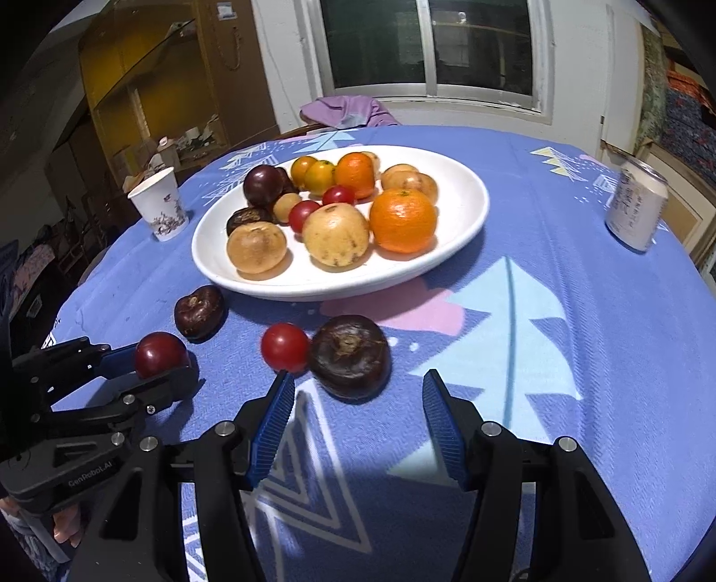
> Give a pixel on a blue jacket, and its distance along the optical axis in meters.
I can't spot any blue jacket.
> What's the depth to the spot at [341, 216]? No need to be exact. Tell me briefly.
About 0.17 meters.
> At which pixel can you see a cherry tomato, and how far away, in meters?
[285, 347], 0.14 meters
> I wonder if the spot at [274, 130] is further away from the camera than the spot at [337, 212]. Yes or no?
yes
